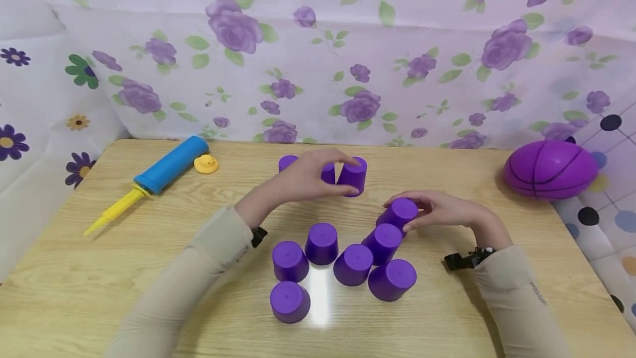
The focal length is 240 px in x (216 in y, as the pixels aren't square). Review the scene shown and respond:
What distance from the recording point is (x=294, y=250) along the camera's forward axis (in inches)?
13.81

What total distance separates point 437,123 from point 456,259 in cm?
32.8

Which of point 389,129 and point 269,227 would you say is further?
point 389,129

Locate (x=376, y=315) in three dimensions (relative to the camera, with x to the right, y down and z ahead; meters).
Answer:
(0.087, 0.232, 0.377)

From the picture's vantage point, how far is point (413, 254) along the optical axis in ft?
1.48

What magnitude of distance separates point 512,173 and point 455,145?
0.15m

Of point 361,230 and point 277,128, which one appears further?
point 277,128

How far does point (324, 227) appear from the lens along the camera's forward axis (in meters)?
0.38

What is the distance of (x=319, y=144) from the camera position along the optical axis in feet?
1.97

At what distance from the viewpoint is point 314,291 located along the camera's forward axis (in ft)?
1.32

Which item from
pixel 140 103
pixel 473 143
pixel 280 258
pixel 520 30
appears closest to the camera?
pixel 280 258

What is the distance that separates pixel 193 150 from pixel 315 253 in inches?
14.60

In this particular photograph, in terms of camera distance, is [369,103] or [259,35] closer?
[259,35]

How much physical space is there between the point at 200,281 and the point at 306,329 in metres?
0.19

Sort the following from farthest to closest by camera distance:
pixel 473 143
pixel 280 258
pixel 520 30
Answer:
pixel 473 143 > pixel 520 30 > pixel 280 258

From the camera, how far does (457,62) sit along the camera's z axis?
439 millimetres

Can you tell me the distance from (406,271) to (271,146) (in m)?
0.42

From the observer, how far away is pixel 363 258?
1.155ft

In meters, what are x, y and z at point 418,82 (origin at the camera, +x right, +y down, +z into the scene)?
(0.190, -0.209, 0.472)

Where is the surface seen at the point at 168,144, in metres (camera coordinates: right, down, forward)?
(-0.375, -0.097, 0.604)

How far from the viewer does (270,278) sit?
41.7 cm

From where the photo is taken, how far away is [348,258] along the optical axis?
35.5cm

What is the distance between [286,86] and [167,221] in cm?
37.0
